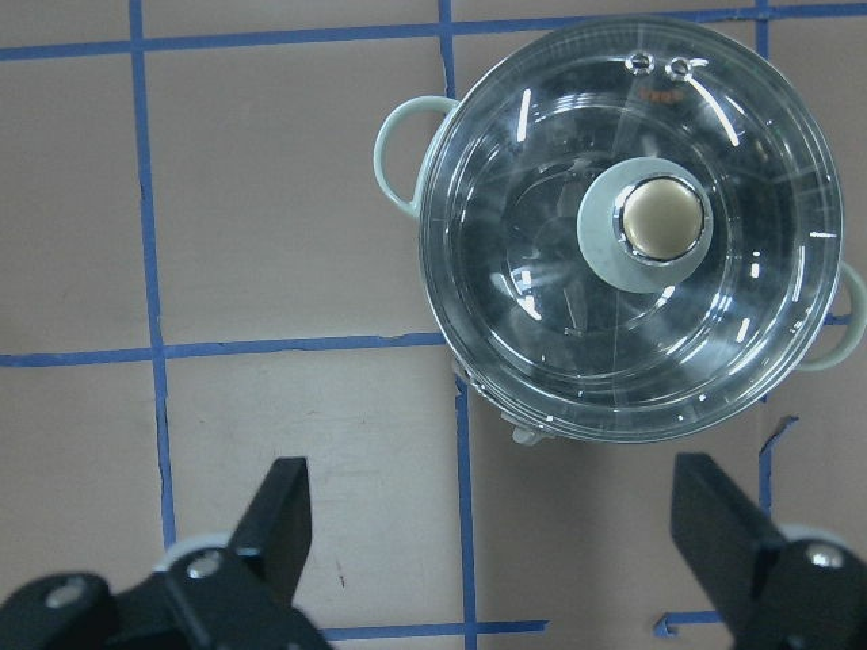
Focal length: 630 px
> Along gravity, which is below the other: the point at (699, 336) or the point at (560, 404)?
the point at (699, 336)
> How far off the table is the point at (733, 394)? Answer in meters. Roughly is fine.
0.13 m
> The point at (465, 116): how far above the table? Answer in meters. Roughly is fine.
0.13 m
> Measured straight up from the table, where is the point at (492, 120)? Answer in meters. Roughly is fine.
0.12 m
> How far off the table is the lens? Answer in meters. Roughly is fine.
0.49 m
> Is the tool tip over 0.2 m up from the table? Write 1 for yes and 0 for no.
1
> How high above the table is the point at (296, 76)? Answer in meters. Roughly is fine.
0.00 m
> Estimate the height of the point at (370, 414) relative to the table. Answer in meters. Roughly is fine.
0.00 m
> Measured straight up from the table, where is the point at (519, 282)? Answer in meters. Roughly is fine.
0.05 m
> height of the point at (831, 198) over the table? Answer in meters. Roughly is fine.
0.14 m
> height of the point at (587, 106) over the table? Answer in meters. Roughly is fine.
0.10 m
